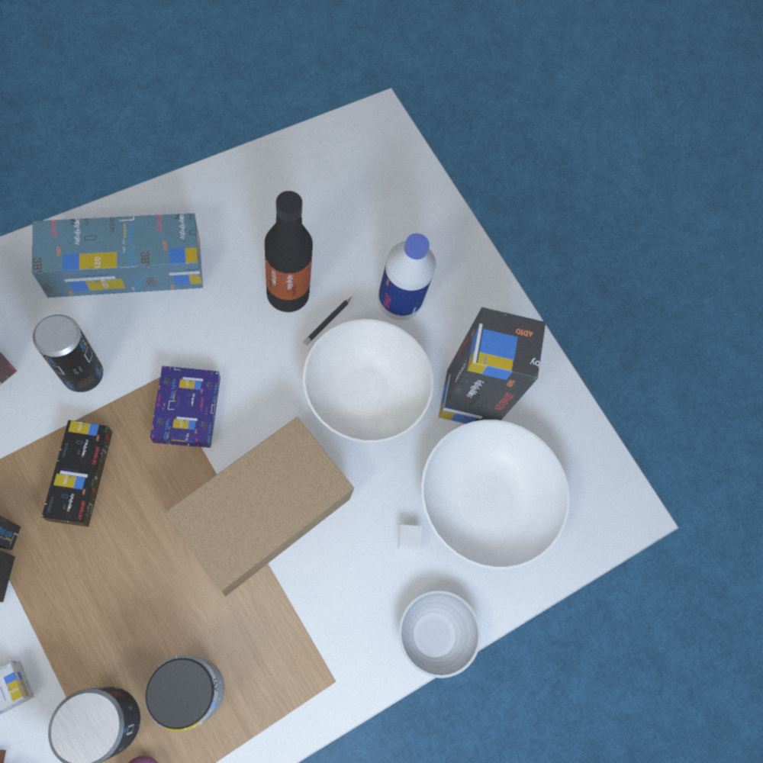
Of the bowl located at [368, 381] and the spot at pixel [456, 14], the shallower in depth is the bowl located at [368, 381].
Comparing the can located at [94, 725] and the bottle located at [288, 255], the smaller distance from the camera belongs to the can.
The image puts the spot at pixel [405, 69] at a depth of 237.9 cm.
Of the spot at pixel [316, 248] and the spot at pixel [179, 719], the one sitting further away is the spot at pixel [316, 248].
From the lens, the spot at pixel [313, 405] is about 101.4 cm away.
